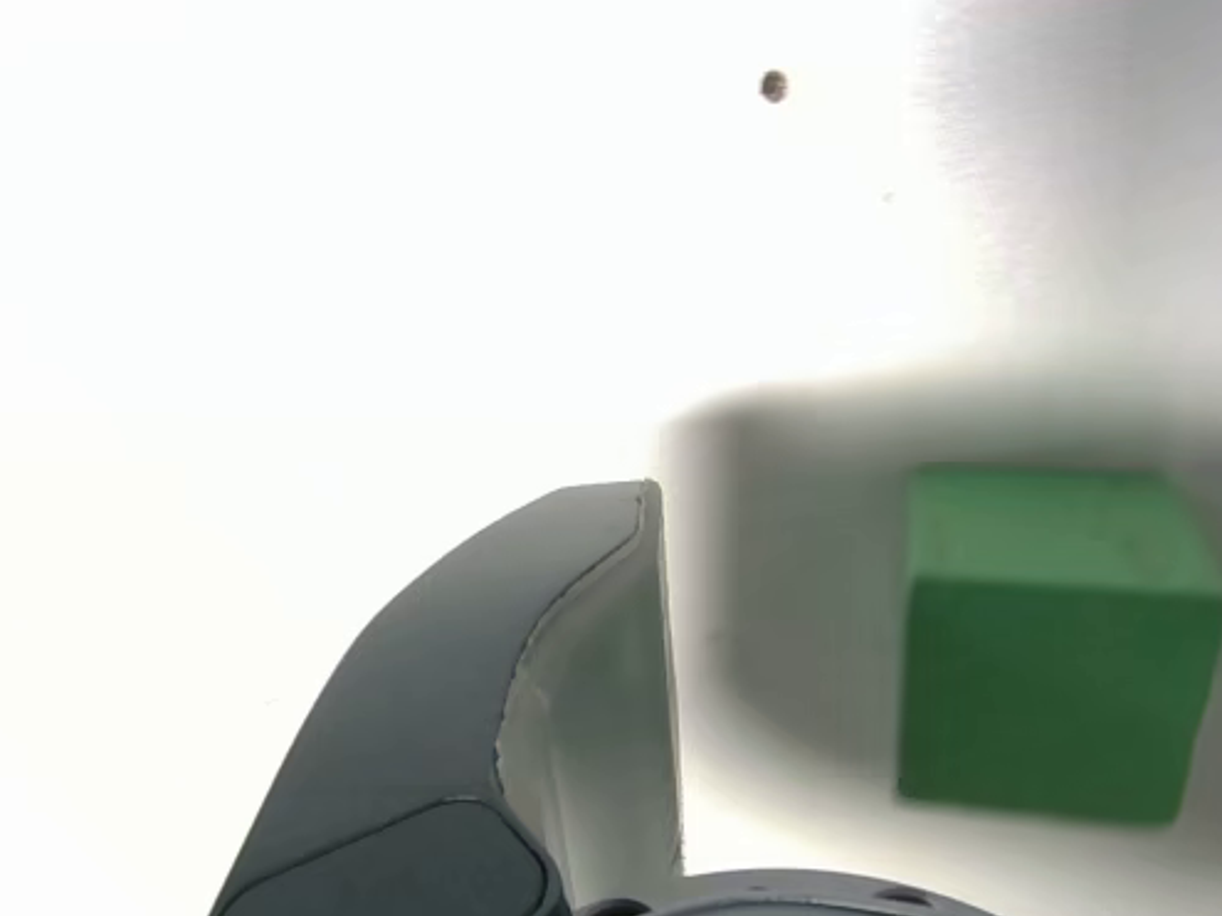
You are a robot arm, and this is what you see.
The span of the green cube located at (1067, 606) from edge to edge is 3.9 centimetres.
